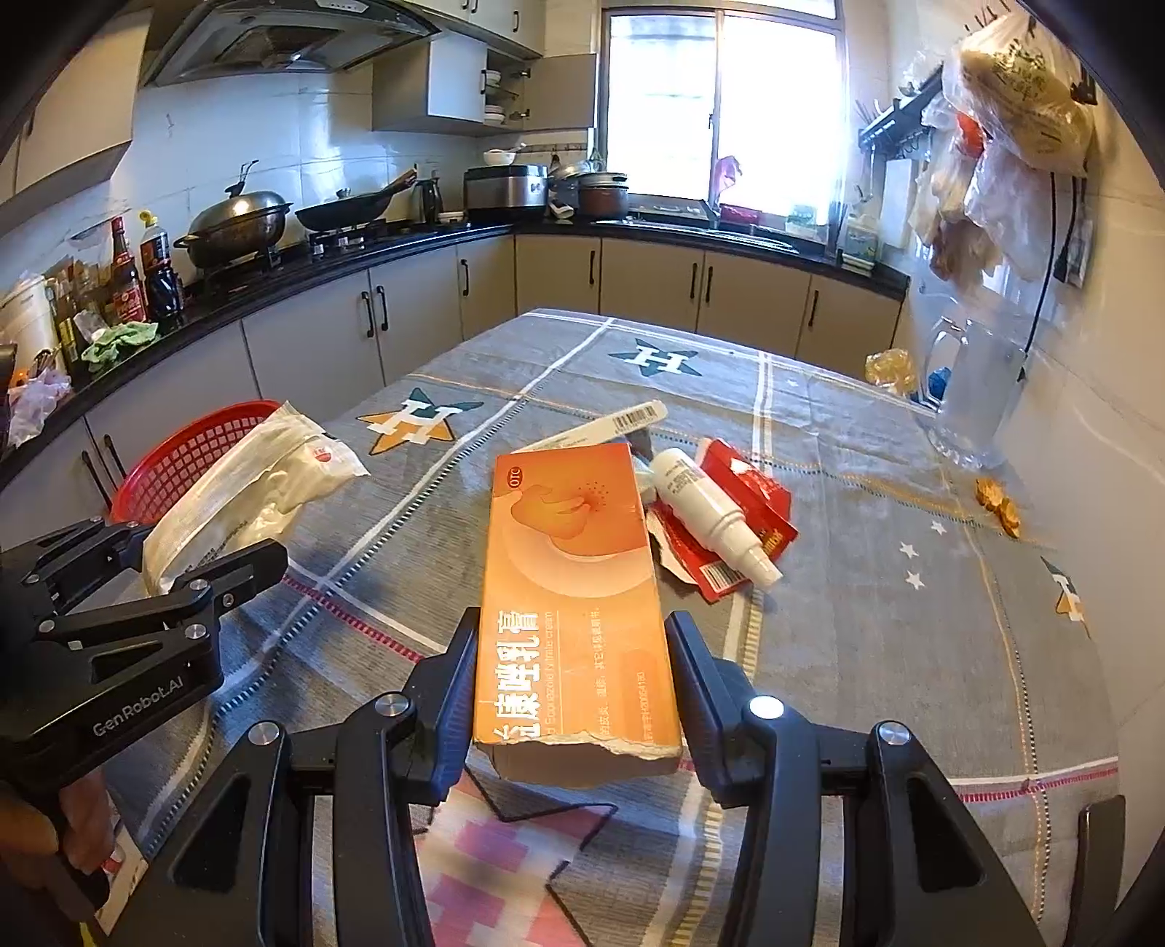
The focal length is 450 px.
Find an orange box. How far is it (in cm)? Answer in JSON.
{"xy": [572, 583], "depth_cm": 11.6}
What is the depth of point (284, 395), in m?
0.843
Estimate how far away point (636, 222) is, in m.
1.592
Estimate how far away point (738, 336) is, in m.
1.405
